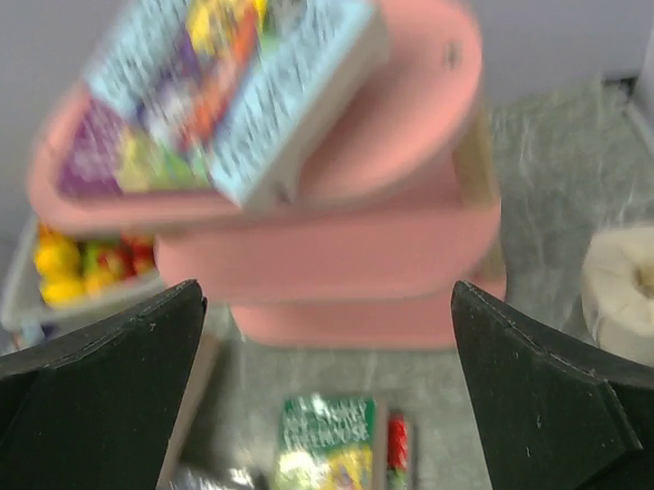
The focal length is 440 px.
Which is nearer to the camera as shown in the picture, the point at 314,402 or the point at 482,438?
the point at 482,438

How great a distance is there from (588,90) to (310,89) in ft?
1.940

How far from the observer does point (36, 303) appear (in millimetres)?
784

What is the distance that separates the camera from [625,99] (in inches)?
24.34

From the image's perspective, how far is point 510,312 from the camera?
111mm

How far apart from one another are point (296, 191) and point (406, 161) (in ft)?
0.227

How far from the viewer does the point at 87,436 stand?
0.277ft

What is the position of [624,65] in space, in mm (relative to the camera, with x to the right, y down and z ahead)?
(441, -265, 619)

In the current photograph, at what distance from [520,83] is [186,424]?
2.243 feet

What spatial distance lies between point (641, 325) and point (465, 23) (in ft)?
0.985

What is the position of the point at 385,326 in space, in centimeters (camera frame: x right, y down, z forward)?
(7.5, 10.4, 55.9)

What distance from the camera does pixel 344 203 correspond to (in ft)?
0.885

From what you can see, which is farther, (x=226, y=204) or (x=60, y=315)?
(x=60, y=315)

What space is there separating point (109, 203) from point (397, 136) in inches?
8.87

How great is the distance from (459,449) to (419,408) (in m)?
0.062

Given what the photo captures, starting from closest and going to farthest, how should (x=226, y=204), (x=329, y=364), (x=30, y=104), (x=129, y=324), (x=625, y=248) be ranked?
1. (x=129, y=324)
2. (x=226, y=204)
3. (x=625, y=248)
4. (x=329, y=364)
5. (x=30, y=104)

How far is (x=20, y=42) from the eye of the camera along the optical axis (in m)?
0.567

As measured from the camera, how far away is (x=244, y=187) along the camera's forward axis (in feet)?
0.766

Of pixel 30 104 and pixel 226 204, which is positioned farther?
pixel 30 104

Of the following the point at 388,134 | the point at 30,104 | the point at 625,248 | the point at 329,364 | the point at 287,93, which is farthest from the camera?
the point at 30,104

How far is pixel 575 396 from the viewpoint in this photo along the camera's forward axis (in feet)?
0.222

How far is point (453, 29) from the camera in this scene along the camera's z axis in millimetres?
280

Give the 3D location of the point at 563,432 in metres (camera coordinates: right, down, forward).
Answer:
(0.040, 0.032, 0.072)
